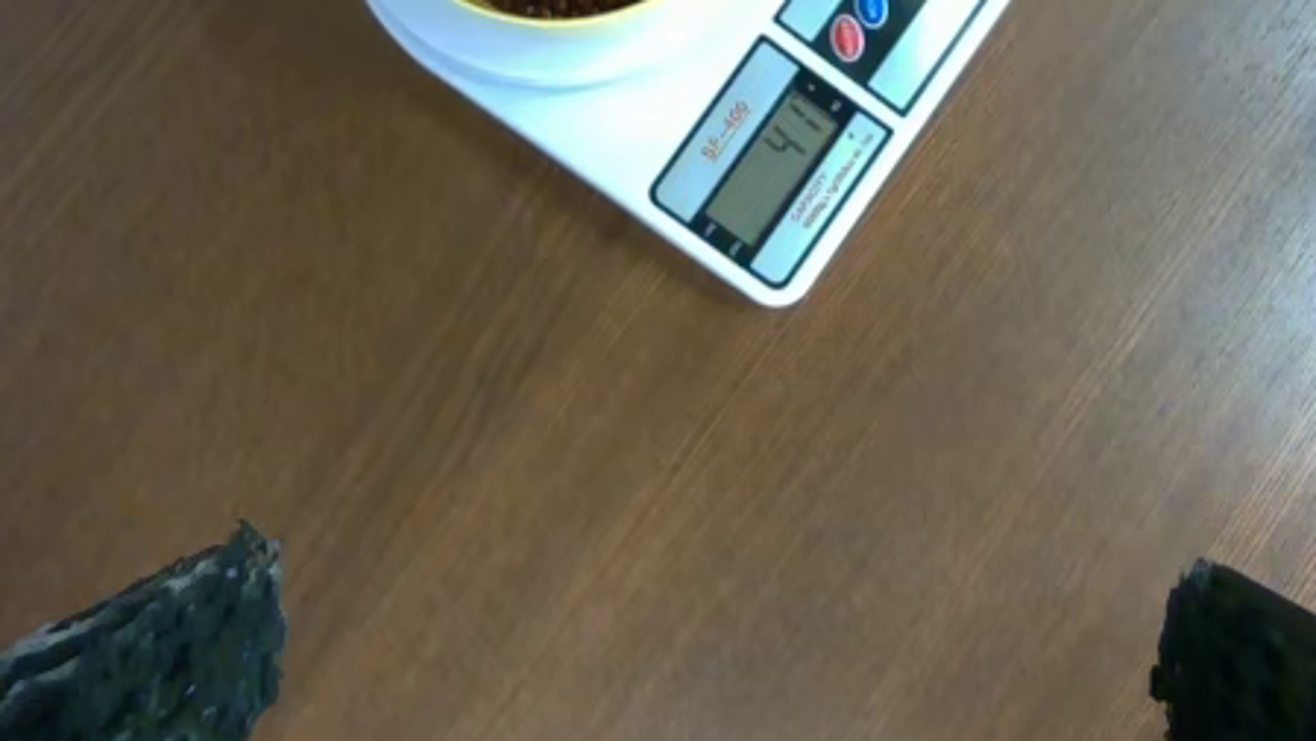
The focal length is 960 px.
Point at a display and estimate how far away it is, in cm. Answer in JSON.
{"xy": [798, 133], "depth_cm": 32.0}
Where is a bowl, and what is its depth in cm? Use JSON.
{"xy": [523, 36], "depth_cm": 26.8}
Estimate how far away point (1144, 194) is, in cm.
33.9
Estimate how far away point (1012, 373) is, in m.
0.33
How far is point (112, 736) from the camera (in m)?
0.07
